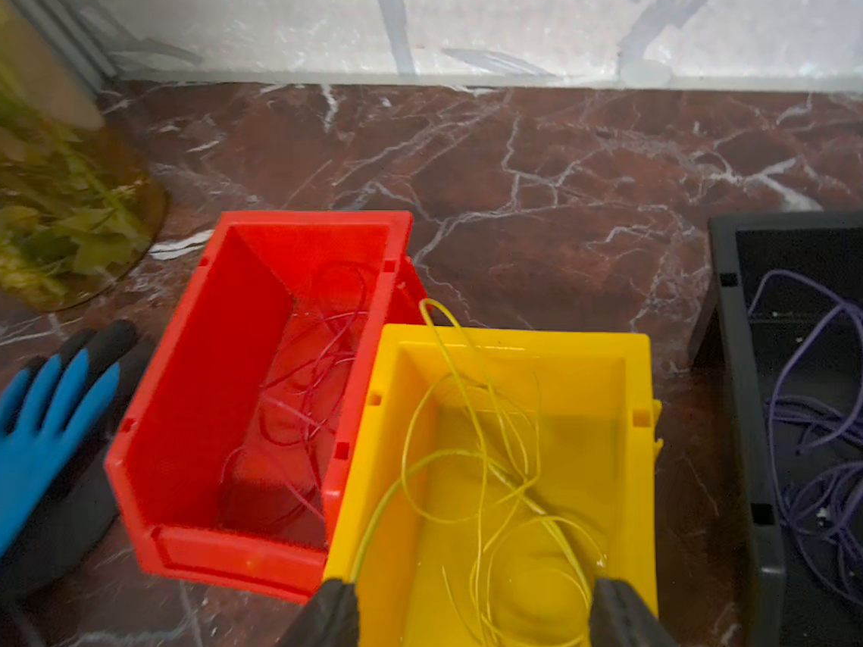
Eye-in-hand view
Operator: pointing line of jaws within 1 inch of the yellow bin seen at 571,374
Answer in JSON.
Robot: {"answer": false}
